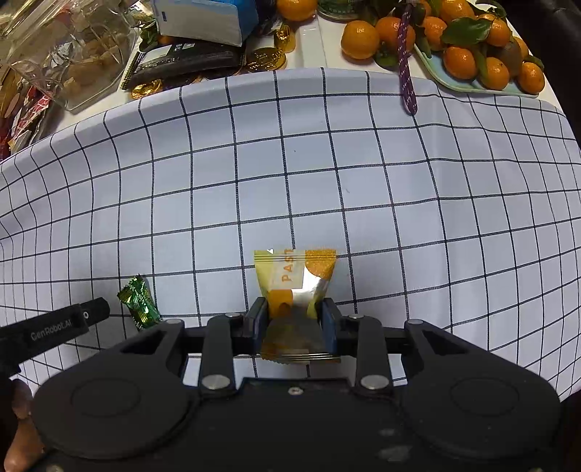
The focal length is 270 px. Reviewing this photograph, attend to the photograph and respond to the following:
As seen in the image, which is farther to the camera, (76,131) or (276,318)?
(76,131)

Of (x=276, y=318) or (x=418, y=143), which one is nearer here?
(x=276, y=318)

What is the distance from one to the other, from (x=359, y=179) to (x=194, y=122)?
0.15 meters

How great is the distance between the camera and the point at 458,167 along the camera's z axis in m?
0.21

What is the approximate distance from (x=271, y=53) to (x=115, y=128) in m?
0.17

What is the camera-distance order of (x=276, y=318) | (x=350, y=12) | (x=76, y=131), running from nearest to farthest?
(x=276, y=318) < (x=76, y=131) < (x=350, y=12)

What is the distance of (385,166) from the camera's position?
21.6 centimetres

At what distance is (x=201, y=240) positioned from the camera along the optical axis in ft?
0.70

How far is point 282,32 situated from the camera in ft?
0.72

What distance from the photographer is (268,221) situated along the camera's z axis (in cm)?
21.3

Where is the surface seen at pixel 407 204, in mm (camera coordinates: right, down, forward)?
(91, -29, 210)

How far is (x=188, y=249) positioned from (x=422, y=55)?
30.4 cm

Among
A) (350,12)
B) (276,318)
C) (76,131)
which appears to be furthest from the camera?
(350,12)

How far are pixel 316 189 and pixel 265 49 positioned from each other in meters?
0.16

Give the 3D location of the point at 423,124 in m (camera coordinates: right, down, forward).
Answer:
(0.117, -0.107, 0.218)

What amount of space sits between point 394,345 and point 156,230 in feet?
0.70

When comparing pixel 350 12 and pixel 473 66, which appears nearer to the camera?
pixel 473 66

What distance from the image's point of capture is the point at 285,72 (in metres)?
0.20

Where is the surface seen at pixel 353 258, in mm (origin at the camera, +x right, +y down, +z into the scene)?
(43, 15, 207)

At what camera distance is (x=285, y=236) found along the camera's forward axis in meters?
0.21

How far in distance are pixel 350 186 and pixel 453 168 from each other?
0.10 m

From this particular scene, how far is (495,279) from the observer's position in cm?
19.7

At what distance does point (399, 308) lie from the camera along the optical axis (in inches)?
7.82
